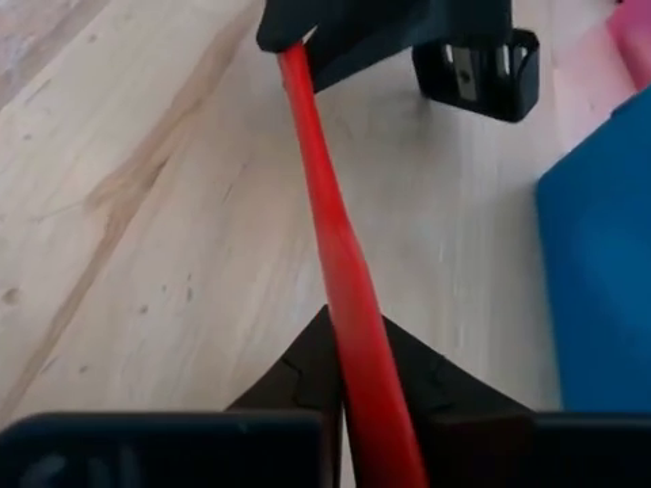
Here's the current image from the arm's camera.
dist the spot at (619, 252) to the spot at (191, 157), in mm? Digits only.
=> 172
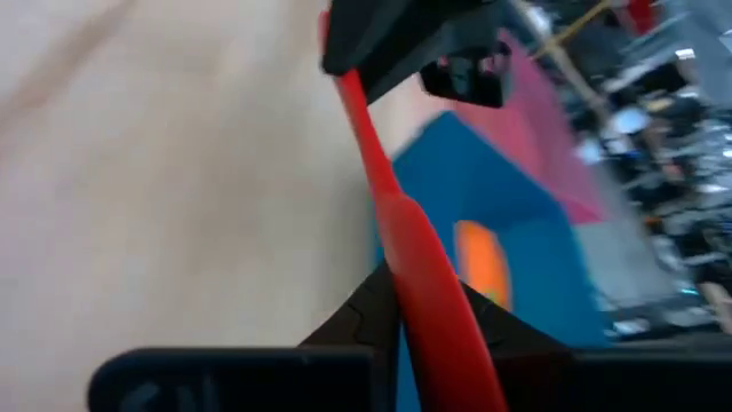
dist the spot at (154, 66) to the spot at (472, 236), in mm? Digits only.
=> 265
